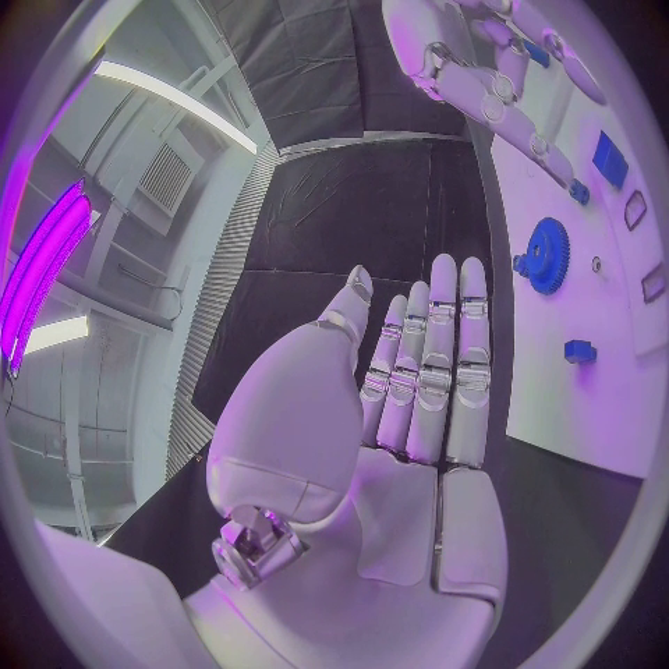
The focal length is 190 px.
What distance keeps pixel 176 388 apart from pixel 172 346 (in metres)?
0.323

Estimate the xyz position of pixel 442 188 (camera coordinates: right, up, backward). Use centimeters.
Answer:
(50.0, 57.5, -71.3)

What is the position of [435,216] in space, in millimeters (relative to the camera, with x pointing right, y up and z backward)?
(430, 431, -700)

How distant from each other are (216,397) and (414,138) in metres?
1.687

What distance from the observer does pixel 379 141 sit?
90.7cm

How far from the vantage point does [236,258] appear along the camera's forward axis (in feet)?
3.704

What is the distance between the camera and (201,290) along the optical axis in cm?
122.9

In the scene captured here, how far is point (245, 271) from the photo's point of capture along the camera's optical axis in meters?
1.042

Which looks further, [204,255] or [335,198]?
[204,255]

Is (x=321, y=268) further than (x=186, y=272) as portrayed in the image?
No

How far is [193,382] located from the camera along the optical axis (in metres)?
1.073

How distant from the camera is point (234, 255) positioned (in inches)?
44.99

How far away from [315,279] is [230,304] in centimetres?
57.8

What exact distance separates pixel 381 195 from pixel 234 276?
37.84 inches

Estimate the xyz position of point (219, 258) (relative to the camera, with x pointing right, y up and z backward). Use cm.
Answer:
(-90.0, 48.5, -121.3)

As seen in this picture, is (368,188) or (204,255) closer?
(368,188)

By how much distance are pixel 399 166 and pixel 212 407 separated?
4.861 ft

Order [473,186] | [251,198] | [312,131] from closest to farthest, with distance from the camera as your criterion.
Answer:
[473,186] → [312,131] → [251,198]

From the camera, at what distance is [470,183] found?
66.9 cm

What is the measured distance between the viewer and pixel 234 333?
960mm

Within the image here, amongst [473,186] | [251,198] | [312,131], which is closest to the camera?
[473,186]

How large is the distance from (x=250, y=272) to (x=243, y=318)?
0.236m

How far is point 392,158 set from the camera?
846 mm
